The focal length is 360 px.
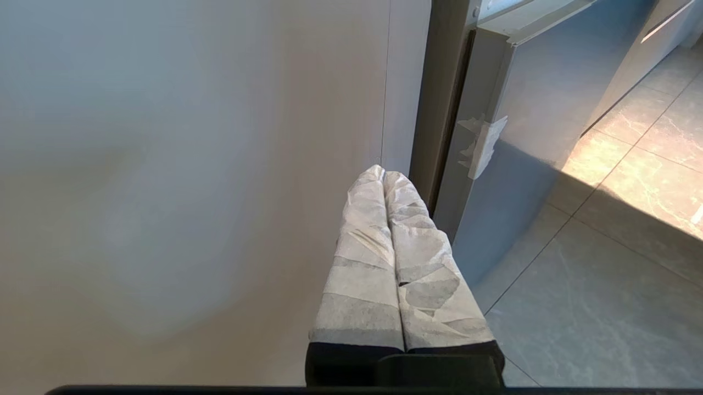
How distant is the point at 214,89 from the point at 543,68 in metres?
0.407

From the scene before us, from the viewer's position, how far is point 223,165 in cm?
29.6

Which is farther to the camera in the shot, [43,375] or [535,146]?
[535,146]

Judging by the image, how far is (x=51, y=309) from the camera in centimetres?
25.7

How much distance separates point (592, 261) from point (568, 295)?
0.553 ft

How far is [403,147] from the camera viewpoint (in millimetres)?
495

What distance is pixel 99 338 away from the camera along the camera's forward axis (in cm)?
30.1

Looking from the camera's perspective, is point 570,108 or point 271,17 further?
point 570,108

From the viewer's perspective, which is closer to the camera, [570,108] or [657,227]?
[570,108]

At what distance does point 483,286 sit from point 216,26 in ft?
3.284

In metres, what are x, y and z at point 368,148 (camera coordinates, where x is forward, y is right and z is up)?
(0.433, 0.021, 0.061)

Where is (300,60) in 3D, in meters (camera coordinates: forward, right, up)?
(0.295, -0.041, 0.114)

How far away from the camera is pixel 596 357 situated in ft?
2.958

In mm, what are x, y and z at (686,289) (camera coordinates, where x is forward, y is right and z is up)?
(1038, 974, -265)

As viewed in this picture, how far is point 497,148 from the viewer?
498 mm

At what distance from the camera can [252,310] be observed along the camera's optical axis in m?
0.442

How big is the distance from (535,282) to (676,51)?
1.956 m

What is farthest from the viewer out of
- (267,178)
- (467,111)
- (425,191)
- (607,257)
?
(607,257)

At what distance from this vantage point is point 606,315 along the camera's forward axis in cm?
98.0

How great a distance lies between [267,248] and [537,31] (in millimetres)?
379

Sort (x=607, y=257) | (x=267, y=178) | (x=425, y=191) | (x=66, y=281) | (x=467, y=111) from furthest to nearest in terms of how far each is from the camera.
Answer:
(x=607, y=257) → (x=425, y=191) → (x=467, y=111) → (x=267, y=178) → (x=66, y=281)

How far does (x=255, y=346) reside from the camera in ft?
1.628

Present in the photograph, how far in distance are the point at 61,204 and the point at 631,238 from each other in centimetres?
144.3
